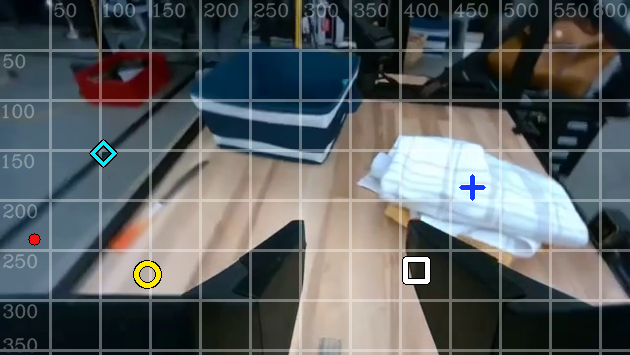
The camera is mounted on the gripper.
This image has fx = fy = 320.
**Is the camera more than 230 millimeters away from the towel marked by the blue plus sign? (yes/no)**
yes

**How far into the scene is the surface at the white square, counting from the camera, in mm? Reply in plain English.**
95 millimeters, roughly.

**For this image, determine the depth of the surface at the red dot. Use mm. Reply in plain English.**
1376 millimeters or so.

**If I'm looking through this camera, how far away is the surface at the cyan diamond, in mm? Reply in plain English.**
That's 1826 millimeters.

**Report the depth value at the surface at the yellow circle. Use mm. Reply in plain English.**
Its depth is about 434 millimeters.

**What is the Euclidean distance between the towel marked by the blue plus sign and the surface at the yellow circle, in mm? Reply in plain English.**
Around 465 millimeters, point to point.

